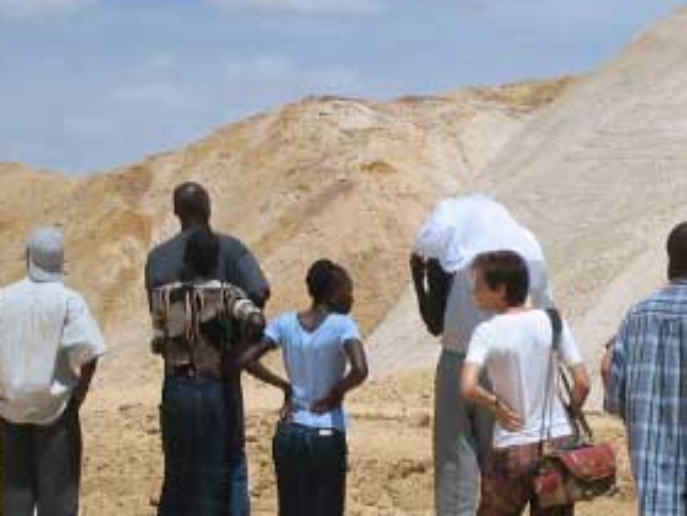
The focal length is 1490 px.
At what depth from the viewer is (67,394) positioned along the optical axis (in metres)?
7.10

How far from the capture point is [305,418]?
610cm

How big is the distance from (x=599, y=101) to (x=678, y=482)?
18282mm

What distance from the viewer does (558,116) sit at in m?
23.0

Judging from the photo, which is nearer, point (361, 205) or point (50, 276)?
point (50, 276)

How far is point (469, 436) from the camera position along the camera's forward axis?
703cm

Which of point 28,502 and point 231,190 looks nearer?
point 28,502

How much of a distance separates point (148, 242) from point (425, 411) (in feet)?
49.3

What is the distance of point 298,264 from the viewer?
80.5ft

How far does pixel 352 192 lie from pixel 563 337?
67.2 feet

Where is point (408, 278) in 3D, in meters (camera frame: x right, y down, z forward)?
(1.03, 0.33, 23.63)

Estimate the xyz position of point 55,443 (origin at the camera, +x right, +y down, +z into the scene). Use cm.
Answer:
(-135, 87, 712)

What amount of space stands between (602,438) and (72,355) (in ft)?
20.5

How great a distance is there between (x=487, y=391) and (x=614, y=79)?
18.3m

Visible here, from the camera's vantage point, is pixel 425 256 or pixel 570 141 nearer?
pixel 425 256

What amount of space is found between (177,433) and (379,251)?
1803 cm

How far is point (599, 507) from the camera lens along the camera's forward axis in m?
8.94

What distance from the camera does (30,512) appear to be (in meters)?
7.28

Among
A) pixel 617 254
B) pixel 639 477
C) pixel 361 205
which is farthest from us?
pixel 361 205

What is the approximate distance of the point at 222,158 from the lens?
2970cm

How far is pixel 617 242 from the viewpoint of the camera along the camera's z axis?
18.3 meters

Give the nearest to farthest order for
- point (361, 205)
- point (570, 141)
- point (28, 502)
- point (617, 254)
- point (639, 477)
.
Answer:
point (639, 477) → point (28, 502) → point (617, 254) → point (570, 141) → point (361, 205)

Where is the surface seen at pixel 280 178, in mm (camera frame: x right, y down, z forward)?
(-1158, -1486, 27978)
